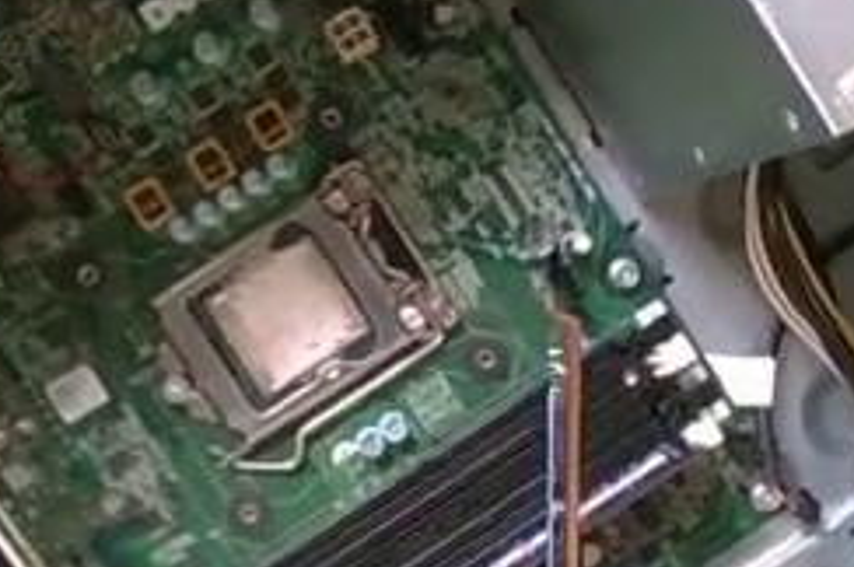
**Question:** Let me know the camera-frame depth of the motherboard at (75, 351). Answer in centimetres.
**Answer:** 35.9 cm

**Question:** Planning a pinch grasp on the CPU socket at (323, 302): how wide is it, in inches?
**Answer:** 2.6 in

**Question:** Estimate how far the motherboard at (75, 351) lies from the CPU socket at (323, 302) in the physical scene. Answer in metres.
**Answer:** 0.066 m

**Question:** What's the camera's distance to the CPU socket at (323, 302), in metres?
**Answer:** 0.359 m

